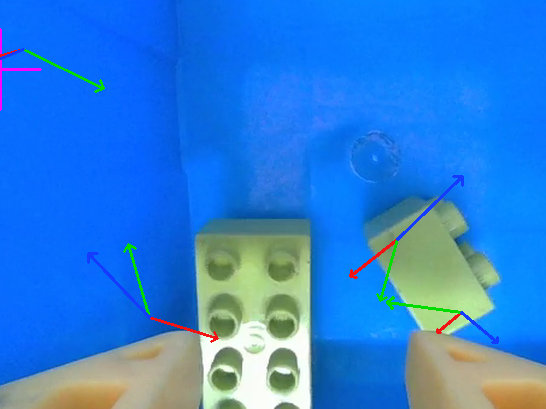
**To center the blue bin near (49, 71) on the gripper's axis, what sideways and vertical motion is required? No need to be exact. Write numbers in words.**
left by five centimetres and up by five centimetres

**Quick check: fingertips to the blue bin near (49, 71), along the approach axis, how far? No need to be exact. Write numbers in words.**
two centimetres

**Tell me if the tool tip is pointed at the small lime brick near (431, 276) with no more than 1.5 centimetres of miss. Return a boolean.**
false

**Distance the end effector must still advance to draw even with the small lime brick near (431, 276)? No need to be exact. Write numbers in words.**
three centimetres

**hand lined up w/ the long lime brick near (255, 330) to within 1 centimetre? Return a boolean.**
false

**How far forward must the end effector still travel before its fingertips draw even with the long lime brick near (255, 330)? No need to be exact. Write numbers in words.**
three centimetres

